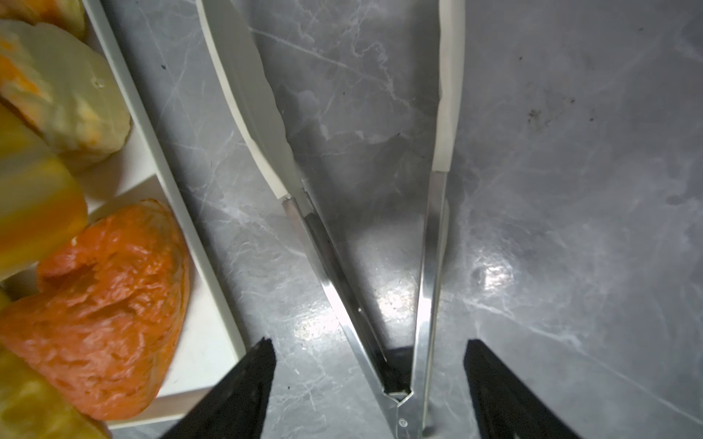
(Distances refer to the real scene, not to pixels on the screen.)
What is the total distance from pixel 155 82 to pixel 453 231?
0.183 m

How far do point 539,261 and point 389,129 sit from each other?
0.313 feet

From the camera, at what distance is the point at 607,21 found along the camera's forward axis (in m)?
0.100

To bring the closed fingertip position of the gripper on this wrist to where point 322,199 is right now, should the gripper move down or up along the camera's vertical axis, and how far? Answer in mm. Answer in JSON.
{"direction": "up", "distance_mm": 57}

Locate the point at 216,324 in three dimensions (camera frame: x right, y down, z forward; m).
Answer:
(-0.099, 0.069, 0.161)

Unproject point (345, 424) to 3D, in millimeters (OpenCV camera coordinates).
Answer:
(-14, 129, 160)

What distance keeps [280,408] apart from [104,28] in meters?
0.233

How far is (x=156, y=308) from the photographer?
0.126m

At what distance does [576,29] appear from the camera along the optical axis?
0.334 ft

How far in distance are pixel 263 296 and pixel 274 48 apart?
0.131 m

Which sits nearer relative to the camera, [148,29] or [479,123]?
[479,123]

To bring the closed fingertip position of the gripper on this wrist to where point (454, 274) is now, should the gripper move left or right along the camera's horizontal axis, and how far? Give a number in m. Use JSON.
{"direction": "right", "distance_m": 0.047}

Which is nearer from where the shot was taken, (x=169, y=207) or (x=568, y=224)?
(x=568, y=224)

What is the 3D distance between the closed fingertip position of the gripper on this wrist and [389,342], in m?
0.055

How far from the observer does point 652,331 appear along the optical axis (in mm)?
117

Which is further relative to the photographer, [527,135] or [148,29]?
[148,29]

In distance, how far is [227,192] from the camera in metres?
0.145

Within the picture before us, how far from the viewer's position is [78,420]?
0.146 m

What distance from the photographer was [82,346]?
0.386ft

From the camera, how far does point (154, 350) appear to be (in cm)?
13.7

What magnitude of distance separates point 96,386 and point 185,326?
0.044 m

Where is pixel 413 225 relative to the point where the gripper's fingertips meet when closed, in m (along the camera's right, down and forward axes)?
(0.025, -0.044, 0.034)

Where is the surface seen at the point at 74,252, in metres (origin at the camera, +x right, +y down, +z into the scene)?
(-0.165, 0.021, 0.139)

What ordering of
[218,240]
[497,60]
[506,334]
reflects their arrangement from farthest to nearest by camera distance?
[218,240], [506,334], [497,60]

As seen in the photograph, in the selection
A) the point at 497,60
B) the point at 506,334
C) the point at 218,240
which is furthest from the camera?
the point at 218,240

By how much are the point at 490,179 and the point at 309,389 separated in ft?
0.530

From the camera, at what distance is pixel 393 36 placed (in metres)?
0.115
